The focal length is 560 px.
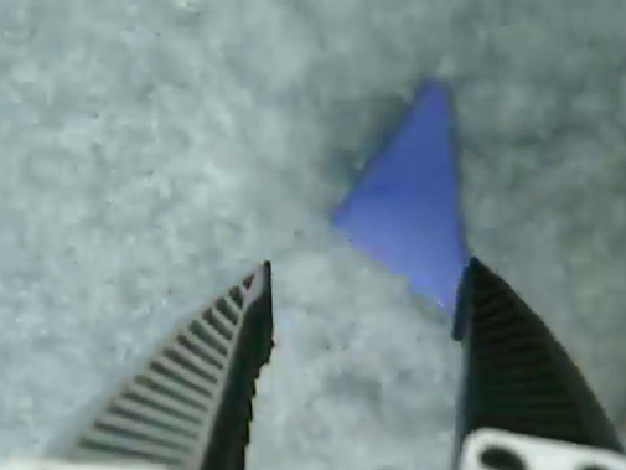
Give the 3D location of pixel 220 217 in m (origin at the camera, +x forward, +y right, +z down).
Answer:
(0.154, -0.025, -0.005)

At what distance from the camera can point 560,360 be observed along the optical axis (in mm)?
95

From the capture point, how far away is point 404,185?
139 mm

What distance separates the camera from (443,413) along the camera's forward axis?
0.543 ft

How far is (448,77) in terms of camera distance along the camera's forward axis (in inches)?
5.46

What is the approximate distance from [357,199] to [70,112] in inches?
3.05

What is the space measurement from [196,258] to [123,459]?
84mm

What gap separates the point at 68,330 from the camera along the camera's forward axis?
0.162 meters

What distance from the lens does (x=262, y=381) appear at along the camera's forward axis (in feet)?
0.554

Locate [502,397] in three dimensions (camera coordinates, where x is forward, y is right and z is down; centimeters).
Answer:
(8.7, 2.9, 2.5)

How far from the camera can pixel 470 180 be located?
0.474ft

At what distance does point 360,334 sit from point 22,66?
0.371 ft

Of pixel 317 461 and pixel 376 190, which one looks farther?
pixel 317 461

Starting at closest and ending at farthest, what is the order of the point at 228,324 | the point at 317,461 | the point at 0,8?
the point at 228,324, the point at 0,8, the point at 317,461

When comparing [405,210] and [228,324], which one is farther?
[405,210]

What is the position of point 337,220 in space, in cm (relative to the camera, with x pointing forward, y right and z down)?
(14.1, 0.6, -0.4)

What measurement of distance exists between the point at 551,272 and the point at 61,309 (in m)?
0.135

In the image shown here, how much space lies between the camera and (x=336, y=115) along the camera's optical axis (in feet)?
0.472

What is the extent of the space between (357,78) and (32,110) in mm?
84

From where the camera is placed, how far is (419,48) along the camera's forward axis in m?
0.137

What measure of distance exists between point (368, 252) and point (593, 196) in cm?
6.0

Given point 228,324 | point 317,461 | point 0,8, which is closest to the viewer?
point 228,324
